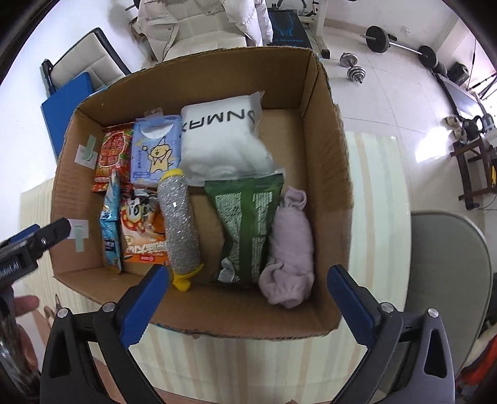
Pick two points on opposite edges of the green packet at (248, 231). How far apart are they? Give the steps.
Actual size ≈ 9.8 cm
Edge pixels: (243, 178), (254, 282)
Size in the image = sqrt((254 - 243)^2 + (282 - 178)^2) = 105 px
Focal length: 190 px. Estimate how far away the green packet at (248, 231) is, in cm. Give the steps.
Distance from the camera = focal length * actual size / size in the image = 190 * 9.8 / 105 = 17.7 cm
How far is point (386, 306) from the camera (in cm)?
6.1
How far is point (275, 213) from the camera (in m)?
0.177
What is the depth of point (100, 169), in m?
0.214
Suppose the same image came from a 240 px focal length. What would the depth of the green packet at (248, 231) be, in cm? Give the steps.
Distance from the camera = focal length * actual size / size in the image = 240 * 9.8 / 105 = 22.4 cm
